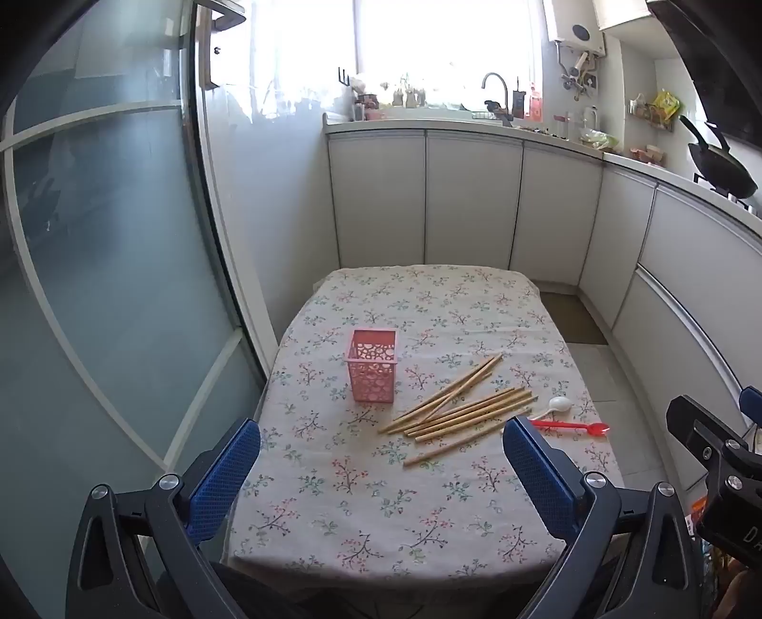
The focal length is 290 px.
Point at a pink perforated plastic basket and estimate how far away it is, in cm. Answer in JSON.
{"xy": [374, 379], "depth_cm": 44.7}
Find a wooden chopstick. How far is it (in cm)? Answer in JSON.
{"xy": [517, 404], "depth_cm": 45.8}
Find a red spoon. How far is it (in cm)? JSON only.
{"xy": [599, 428], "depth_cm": 38.9}
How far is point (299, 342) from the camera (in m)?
0.593
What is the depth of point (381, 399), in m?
0.478
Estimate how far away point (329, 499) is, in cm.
35.0
